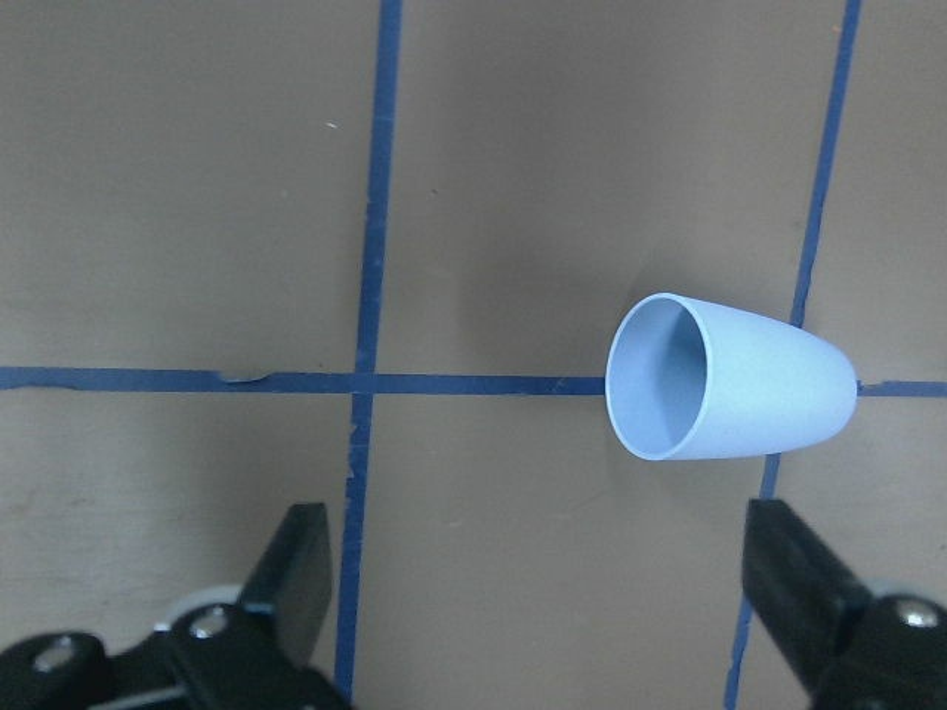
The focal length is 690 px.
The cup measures 67 millimeters across.
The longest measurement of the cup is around 119 millimeters.
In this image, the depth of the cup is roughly 288 millimeters.
